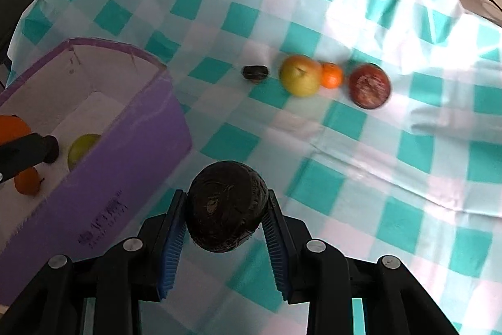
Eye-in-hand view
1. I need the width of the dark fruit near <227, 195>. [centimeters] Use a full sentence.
To fit around the dark fruit near <227, 195>, the fingers should spread 3.5 cm.
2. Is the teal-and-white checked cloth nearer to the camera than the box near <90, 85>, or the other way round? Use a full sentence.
In this photo, of the box near <90, 85> and the teal-and-white checked cloth, the one closer to the camera is the teal-and-white checked cloth.
